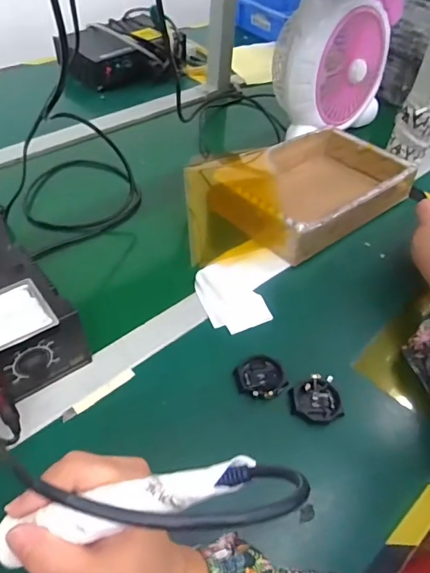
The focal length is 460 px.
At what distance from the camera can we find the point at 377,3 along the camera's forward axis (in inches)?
30.77

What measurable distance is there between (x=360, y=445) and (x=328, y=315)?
0.173 m

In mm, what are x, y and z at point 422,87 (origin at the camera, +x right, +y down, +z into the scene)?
(302, -290, 664)

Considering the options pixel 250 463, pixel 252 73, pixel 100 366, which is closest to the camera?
pixel 250 463

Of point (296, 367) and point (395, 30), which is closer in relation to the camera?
point (296, 367)

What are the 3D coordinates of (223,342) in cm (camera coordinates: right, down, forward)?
(1.0, 6.5, 53.3)

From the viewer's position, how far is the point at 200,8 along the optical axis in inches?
45.58

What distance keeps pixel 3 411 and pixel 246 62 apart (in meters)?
0.930

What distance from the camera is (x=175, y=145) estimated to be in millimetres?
822

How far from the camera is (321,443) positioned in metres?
0.465

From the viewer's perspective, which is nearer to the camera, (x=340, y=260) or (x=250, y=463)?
(x=250, y=463)

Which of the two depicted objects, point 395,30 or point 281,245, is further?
point 395,30

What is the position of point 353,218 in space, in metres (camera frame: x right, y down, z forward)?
(0.191, -0.094, 0.629)

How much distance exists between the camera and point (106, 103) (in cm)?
98.6

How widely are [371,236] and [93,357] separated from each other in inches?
17.00

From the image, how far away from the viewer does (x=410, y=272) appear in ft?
2.100

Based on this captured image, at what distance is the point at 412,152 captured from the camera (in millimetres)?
722

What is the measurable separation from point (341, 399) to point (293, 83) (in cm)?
53.0

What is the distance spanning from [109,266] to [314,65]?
46.7 cm

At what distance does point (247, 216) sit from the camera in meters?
0.640

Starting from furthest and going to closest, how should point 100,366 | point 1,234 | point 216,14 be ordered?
1. point 216,14
2. point 100,366
3. point 1,234

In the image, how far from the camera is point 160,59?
964 mm

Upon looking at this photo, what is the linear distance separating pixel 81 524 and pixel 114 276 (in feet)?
1.908
